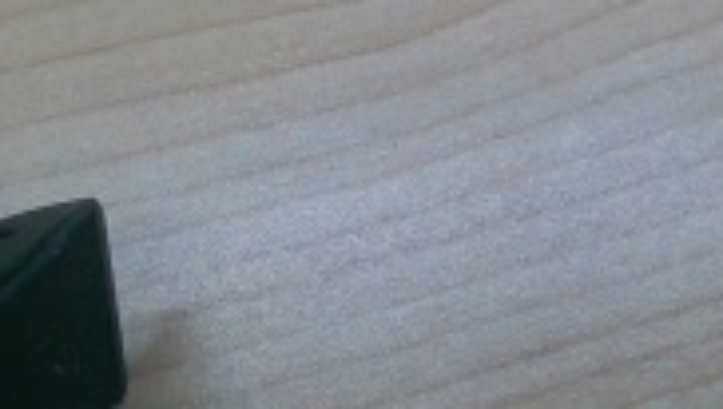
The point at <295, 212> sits 11.0 centimetres from the camera.
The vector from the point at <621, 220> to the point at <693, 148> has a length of 1.4 centimetres.
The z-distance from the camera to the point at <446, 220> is 10.8 centimetres.
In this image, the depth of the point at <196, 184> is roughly 11.3 centimetres.
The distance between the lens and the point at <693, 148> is 10.9 centimetres.
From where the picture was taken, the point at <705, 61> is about 11.4 centimetres away.
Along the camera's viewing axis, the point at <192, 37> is 12.2 centimetres out.
